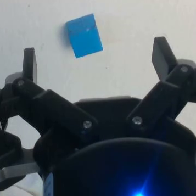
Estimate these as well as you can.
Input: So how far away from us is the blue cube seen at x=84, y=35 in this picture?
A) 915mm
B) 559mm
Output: B) 559mm
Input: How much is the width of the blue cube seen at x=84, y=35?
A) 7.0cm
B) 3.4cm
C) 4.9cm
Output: C) 4.9cm
